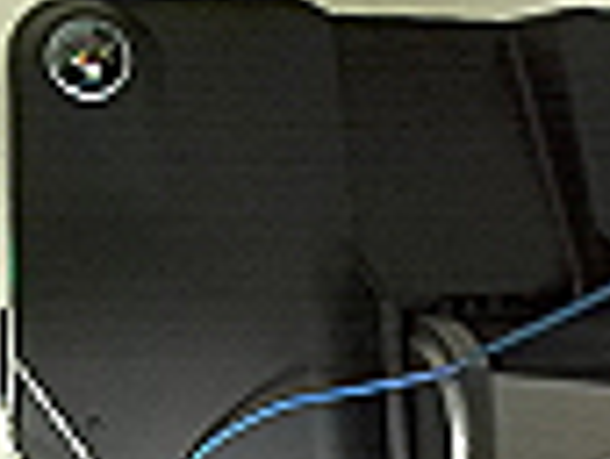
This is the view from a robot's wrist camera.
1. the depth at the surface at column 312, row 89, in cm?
It's 45.7 centimeters away.
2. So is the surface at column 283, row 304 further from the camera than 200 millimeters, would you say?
Yes
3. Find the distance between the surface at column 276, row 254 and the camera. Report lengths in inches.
Depth: 16.6 inches.
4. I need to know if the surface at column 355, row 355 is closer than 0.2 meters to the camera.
No
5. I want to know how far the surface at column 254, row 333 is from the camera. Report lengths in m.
About 0.404 meters from the camera.
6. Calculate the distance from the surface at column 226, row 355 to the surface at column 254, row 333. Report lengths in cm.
2.2 centimeters or so.
